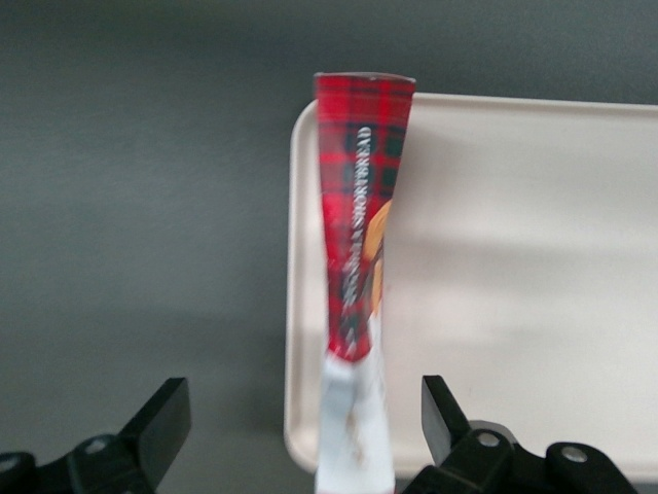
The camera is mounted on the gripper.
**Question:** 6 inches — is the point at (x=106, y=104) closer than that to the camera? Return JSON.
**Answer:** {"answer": false}

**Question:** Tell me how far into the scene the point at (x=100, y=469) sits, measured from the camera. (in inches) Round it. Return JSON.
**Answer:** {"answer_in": 4}

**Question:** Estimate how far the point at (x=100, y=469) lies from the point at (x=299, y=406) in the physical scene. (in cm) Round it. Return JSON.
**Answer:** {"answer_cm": 20}

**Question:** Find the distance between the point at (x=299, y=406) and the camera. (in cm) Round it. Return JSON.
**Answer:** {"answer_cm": 29}

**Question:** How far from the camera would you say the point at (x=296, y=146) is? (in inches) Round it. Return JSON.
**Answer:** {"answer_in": 10}

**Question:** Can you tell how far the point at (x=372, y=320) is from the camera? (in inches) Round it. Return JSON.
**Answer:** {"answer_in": 7}

